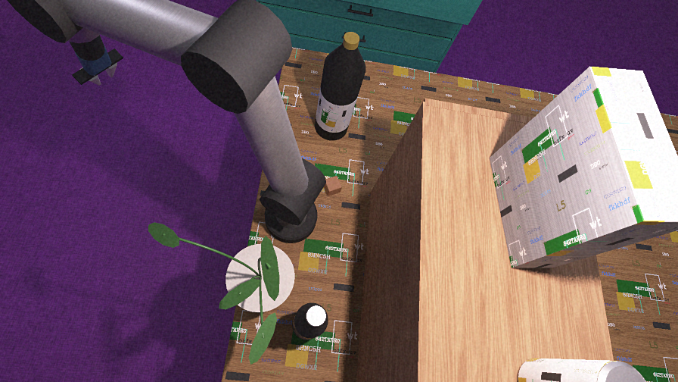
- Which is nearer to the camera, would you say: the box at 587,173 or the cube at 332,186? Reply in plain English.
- Between the box at 587,173 and the cube at 332,186, the one more in the foreground is the box.
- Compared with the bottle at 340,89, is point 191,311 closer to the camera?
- no
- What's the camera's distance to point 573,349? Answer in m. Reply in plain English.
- The estimated depth of point 573,349 from the camera is 0.489 m.
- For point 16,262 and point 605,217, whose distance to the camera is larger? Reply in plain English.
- Of point 16,262 and point 605,217, the camera is farther from point 16,262.
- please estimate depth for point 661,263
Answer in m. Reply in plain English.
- The distance between the camera and point 661,263 comes out to 0.993 m.
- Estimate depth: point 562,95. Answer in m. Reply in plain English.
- The z-distance from the camera to point 562,95 is 0.431 m.
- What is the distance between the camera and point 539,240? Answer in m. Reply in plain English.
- The depth of point 539,240 is 0.462 m.
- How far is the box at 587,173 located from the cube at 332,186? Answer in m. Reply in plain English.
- The 3D distance between the box at 587,173 and the cube at 332,186 comes to 0.580 m.
